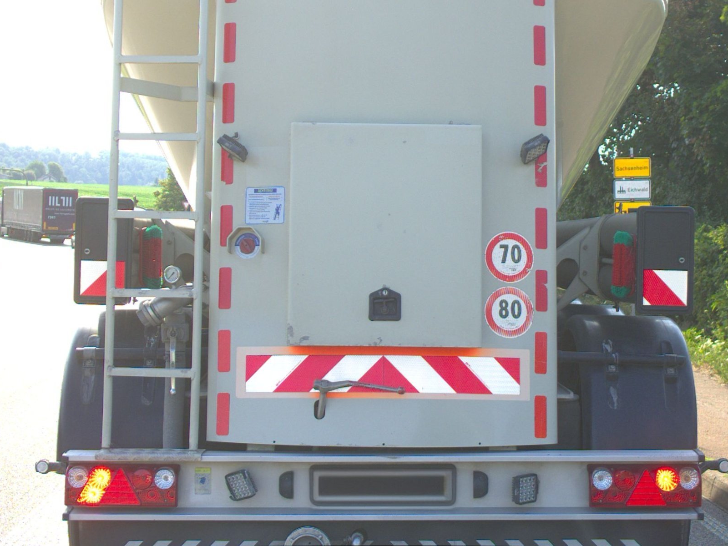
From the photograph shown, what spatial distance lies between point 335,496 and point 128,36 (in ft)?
6.88

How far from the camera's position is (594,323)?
7.69 meters

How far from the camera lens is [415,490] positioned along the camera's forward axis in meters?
5.85

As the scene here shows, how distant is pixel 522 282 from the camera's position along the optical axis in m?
5.99

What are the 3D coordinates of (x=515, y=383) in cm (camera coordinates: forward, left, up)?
(587, -57, -41)

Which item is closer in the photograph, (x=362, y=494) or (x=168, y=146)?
(x=362, y=494)

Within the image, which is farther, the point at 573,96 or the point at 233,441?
the point at 573,96

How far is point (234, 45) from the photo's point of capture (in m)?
6.14

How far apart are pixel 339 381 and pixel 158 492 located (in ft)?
2.64

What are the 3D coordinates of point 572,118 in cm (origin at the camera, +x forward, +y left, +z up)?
(662, -89, 65)

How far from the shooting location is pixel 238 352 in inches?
234

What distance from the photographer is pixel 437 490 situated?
5.85m

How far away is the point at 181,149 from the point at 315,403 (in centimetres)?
173

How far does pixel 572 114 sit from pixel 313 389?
182cm

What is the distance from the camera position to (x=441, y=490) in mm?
5930

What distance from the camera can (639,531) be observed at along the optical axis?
5836mm

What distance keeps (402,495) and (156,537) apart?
0.93m

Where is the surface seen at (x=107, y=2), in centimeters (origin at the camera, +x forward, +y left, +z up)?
(644, 106, 111)

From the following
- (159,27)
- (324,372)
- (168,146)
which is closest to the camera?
(324,372)

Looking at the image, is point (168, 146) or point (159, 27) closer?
point (159, 27)

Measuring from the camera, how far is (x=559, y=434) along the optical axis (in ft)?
19.5

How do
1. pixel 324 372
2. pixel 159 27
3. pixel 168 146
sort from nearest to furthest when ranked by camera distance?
1. pixel 324 372
2. pixel 159 27
3. pixel 168 146

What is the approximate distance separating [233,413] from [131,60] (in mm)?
1665
